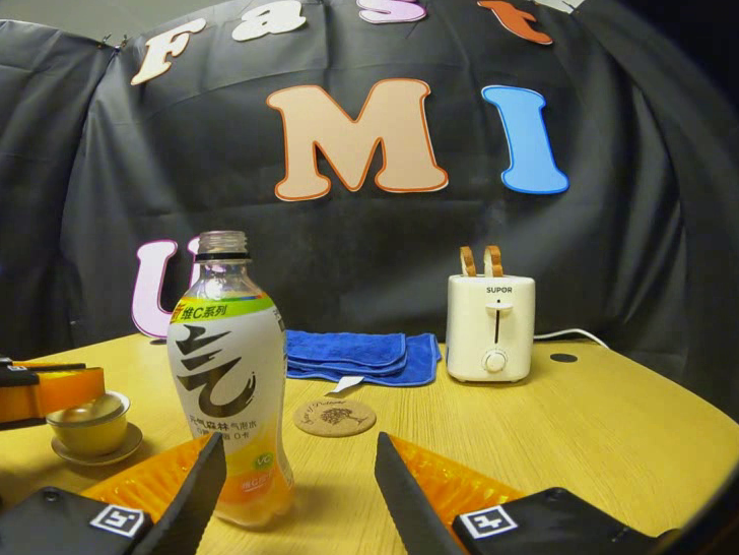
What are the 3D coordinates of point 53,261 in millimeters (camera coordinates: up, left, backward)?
(98, 1146, -773)

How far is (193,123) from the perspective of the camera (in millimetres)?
730

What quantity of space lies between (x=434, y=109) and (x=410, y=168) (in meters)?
0.174

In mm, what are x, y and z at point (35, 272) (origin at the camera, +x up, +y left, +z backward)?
(51, 1153, -683)

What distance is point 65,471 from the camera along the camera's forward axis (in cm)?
13.0

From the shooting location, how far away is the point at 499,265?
492 mm

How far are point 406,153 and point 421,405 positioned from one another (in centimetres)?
54.7

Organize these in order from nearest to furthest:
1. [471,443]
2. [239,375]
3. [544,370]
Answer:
[239,375]
[471,443]
[544,370]

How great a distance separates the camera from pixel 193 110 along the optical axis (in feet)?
2.380

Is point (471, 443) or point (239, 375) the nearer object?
point (239, 375)

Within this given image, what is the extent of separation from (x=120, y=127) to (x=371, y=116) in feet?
2.956

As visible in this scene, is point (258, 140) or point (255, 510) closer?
point (255, 510)

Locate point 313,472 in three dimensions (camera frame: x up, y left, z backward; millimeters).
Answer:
(-178, 38, -217)

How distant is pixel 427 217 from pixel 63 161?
135.8 cm

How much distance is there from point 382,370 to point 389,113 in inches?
23.40

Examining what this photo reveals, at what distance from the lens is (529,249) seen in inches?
24.22

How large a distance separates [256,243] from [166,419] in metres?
0.533

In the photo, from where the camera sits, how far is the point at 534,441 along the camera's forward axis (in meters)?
0.247

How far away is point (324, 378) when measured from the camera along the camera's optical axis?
46.1cm

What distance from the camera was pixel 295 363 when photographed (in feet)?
1.596

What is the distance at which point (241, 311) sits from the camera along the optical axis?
129 millimetres

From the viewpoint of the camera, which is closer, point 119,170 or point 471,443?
point 471,443

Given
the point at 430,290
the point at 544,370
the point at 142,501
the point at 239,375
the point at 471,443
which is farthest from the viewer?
the point at 430,290
